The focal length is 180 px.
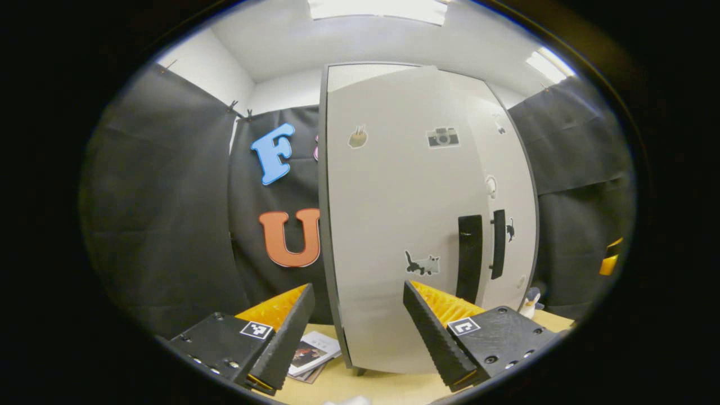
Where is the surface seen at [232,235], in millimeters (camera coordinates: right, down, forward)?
(-634, 171, 730)

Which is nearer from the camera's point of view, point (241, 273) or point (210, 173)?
point (210, 173)

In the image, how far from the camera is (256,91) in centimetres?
117.4

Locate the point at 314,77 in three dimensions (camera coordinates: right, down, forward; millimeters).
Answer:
(-396, -1298, 1184)

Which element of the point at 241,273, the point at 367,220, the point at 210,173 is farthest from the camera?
the point at 241,273

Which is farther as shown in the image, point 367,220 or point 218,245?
point 218,245

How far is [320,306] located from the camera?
30.26 inches

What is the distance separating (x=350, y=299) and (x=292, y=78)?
1875 mm

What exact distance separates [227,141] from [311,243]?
0.737 metres

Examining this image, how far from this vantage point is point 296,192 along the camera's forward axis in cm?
82.3

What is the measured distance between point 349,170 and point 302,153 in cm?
63.0

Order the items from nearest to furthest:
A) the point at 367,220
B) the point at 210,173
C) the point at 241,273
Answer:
1. the point at 367,220
2. the point at 210,173
3. the point at 241,273

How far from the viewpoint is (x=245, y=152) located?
787 millimetres

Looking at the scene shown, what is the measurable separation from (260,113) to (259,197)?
1.899 ft

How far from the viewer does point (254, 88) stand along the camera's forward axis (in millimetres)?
1178

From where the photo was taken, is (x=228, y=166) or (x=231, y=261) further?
(x=228, y=166)

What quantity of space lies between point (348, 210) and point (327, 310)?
30.60 inches

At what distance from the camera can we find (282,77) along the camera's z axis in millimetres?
1193

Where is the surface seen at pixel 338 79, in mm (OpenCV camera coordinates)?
(-49, -346, 334)

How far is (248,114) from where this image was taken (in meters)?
0.789

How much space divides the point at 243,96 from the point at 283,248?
5.212 ft

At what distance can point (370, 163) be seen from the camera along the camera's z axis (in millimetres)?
289

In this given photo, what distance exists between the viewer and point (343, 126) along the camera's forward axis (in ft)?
1.027
